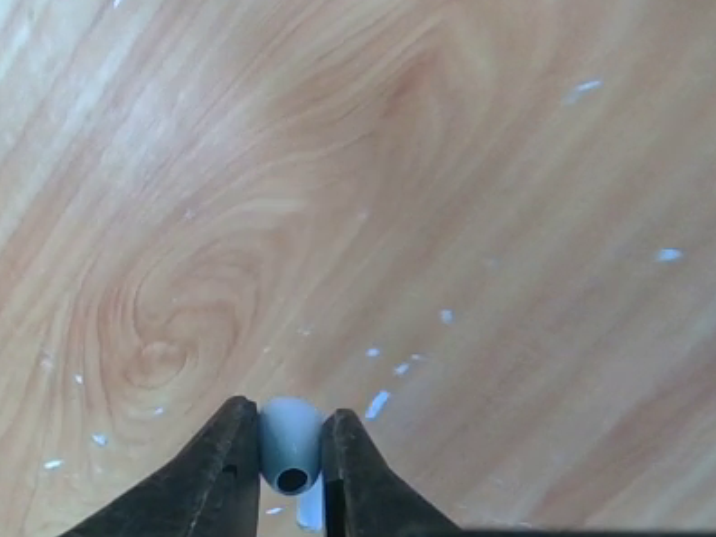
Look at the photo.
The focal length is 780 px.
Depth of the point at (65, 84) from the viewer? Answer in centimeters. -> 15.3 centimeters
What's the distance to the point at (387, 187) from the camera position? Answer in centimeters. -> 16.1 centimeters
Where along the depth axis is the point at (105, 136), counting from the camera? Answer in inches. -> 6.2 inches
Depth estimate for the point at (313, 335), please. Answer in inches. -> 6.7 inches
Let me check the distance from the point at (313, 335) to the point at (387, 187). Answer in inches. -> 1.4 inches
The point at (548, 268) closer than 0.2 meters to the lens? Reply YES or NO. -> YES
